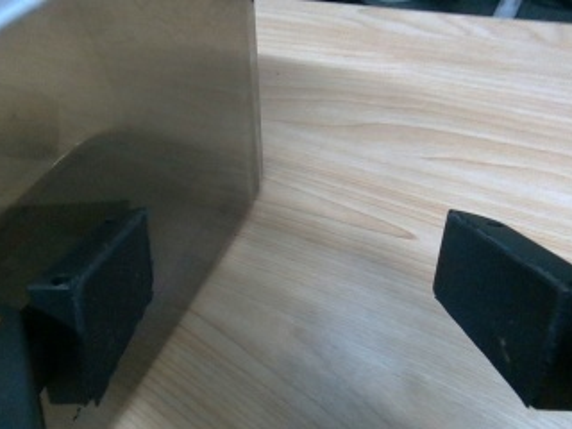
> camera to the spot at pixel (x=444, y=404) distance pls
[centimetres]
Around 12.5 centimetres.
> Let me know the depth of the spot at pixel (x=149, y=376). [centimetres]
Around 13.7 centimetres.
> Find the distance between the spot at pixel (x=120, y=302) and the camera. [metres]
Around 0.078 metres.
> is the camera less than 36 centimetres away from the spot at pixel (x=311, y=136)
Yes.
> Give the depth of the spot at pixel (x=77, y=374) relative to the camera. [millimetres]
Around 64 millimetres.
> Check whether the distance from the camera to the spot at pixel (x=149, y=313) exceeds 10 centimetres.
Yes.
